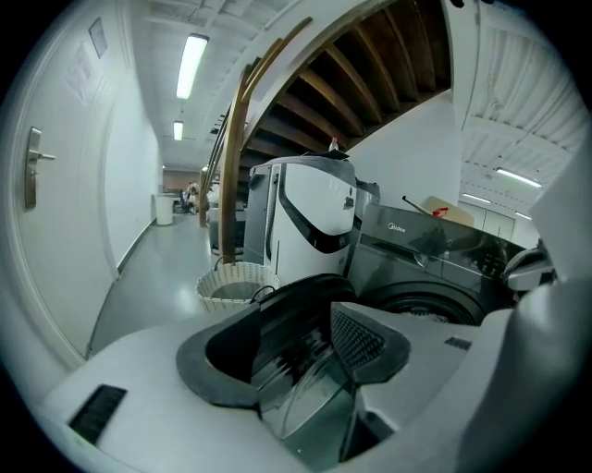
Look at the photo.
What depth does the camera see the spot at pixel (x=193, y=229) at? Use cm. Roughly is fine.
Approximately 252 cm.
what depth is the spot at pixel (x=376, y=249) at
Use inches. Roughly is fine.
Approximately 14 in.
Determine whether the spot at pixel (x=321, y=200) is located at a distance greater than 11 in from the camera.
Yes.
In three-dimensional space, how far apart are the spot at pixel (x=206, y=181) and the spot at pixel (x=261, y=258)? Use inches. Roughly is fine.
Approximately 92 in.
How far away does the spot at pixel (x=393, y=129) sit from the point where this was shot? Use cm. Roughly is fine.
Approximately 121 cm.
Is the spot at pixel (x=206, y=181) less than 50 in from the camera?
No.
